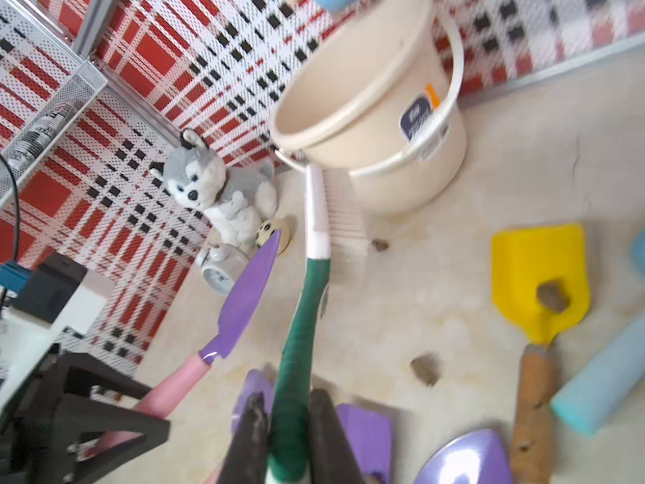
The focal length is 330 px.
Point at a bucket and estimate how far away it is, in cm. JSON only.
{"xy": [368, 114], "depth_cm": 32.2}
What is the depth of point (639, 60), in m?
0.342
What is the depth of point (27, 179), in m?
0.658
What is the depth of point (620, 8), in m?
0.379
